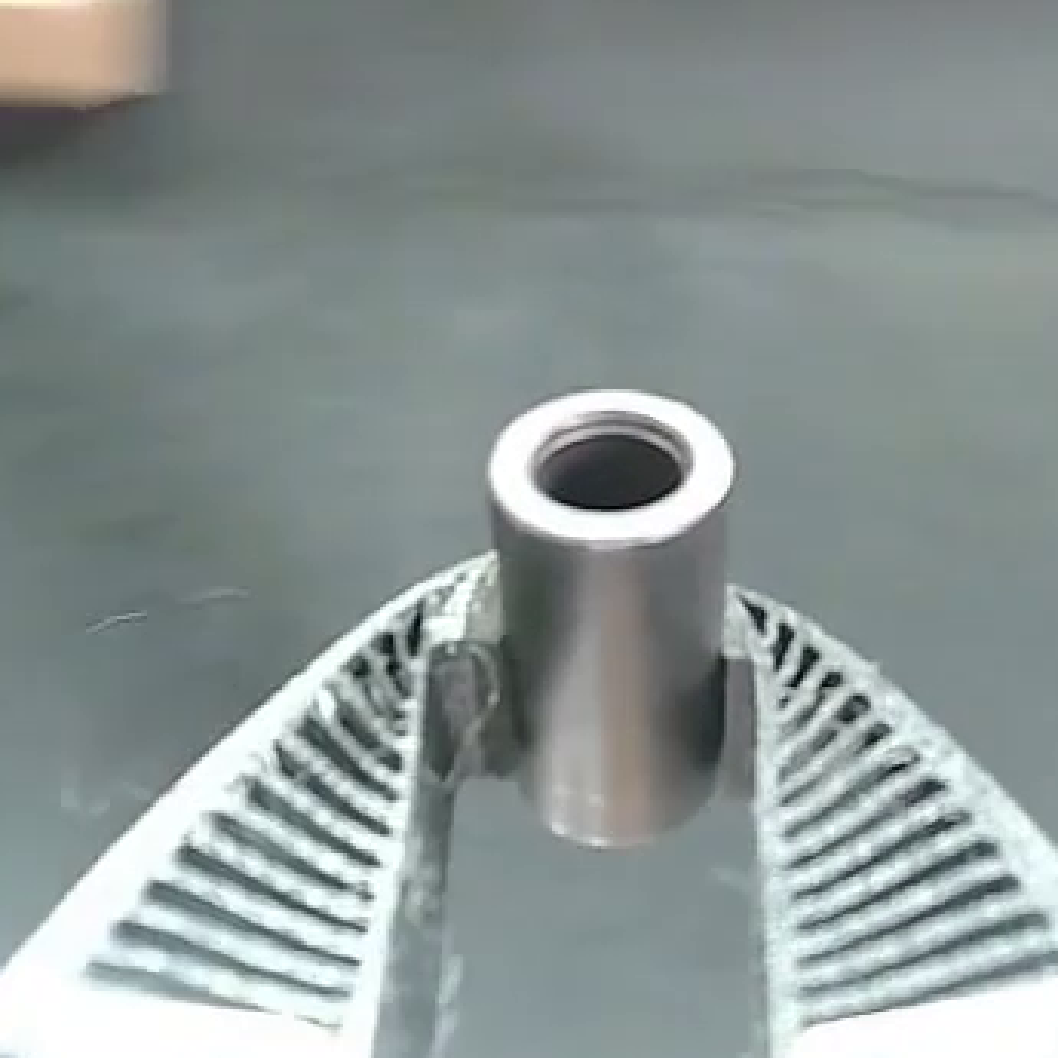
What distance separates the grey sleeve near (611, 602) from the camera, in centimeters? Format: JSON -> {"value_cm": 11.0}
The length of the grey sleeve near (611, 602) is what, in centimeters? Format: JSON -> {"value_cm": 4.1}
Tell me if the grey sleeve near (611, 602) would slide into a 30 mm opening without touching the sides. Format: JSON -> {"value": true}
